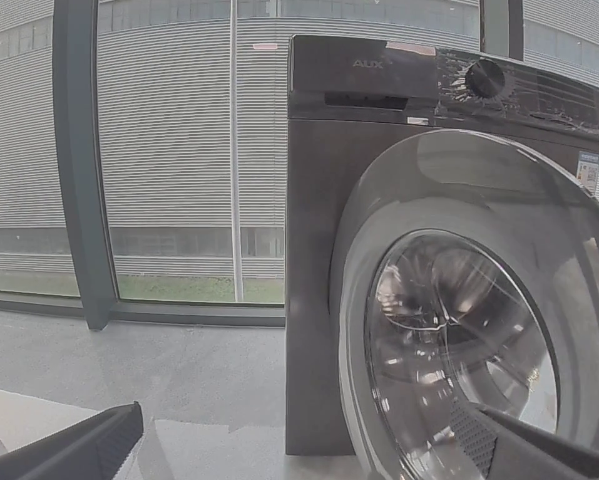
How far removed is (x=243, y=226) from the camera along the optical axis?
117.5 cm

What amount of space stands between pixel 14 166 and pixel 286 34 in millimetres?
1193

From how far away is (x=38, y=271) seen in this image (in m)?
1.194

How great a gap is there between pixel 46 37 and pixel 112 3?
0.295 meters

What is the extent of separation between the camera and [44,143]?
1.033 meters

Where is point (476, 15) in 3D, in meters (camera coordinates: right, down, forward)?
(0.654, -0.820, 0.965)

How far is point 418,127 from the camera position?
44.7cm

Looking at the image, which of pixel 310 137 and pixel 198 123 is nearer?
pixel 310 137

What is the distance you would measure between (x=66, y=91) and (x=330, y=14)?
905 millimetres

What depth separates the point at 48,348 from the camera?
97.1cm

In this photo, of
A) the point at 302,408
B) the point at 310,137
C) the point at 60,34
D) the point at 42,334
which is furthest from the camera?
the point at 42,334

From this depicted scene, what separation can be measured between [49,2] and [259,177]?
1.086m

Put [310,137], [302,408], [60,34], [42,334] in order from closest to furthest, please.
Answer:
[310,137] < [302,408] < [60,34] < [42,334]

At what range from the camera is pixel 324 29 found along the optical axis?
0.971 m

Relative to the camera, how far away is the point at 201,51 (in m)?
0.983

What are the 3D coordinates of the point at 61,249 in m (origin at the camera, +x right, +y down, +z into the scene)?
(-0.996, 0.038, 1.169)

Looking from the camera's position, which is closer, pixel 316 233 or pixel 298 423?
pixel 316 233

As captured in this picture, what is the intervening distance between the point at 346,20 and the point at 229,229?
0.842 m

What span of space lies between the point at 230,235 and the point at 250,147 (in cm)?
32.7

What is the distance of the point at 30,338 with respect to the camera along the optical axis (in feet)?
3.315

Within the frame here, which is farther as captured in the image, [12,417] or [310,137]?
[12,417]

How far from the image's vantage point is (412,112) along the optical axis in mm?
439

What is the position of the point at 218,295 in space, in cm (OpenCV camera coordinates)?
(-32.0, 22.0, 125.8)
